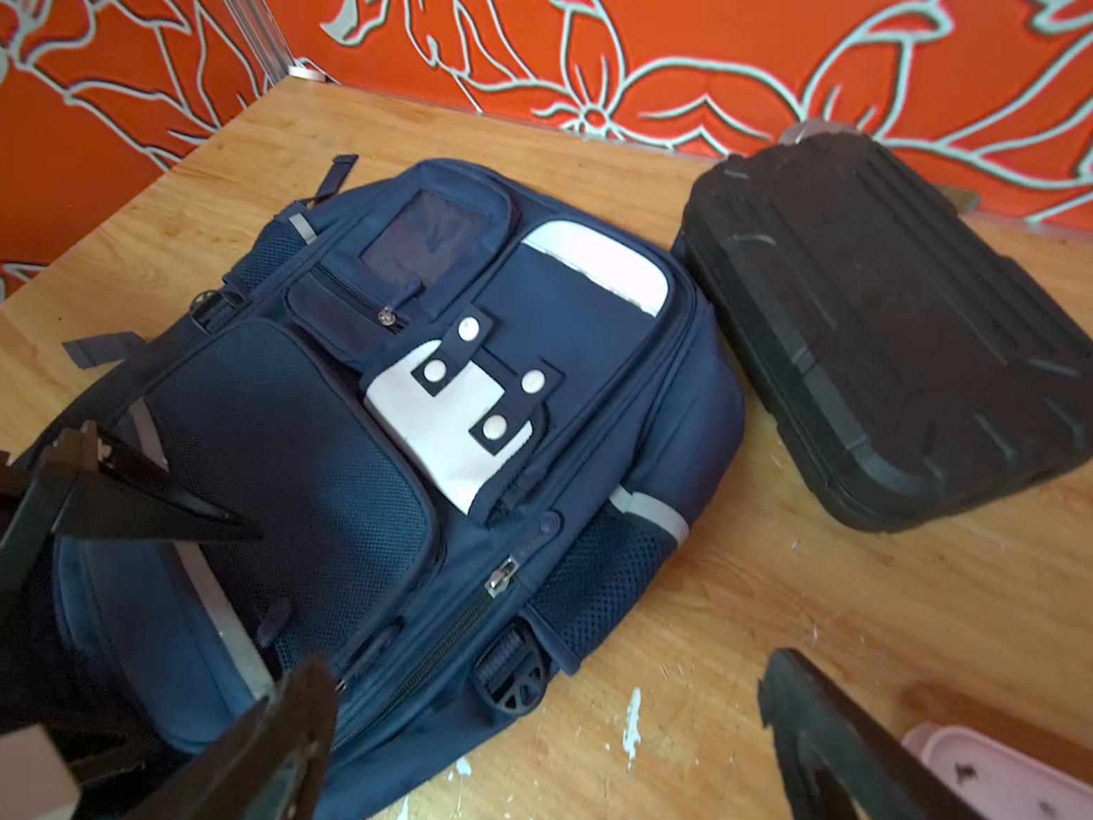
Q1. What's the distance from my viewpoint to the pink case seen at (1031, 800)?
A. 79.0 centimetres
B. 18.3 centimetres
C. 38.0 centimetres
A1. B. 18.3 centimetres

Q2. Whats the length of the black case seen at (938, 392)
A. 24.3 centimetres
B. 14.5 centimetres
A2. A. 24.3 centimetres

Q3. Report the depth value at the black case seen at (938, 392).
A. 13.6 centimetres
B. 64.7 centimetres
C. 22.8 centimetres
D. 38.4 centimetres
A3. C. 22.8 centimetres

